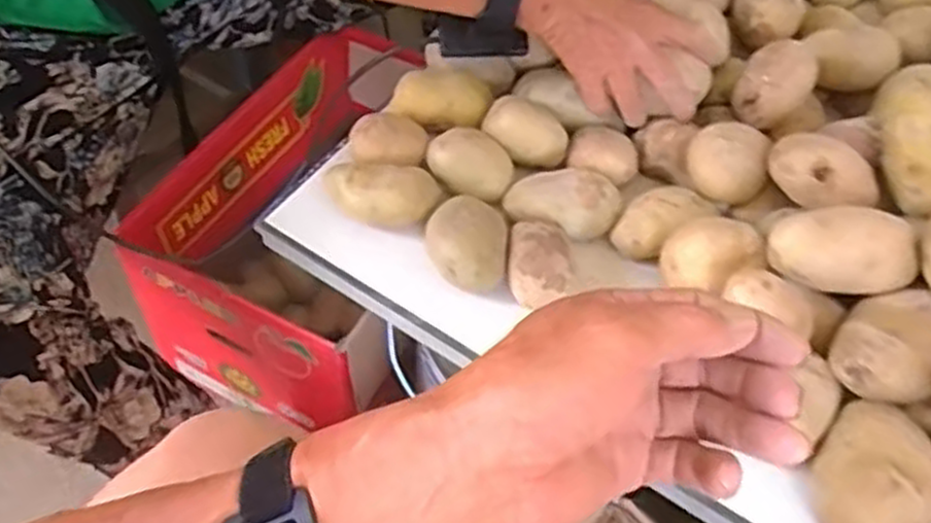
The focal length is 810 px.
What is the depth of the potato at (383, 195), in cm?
59.4
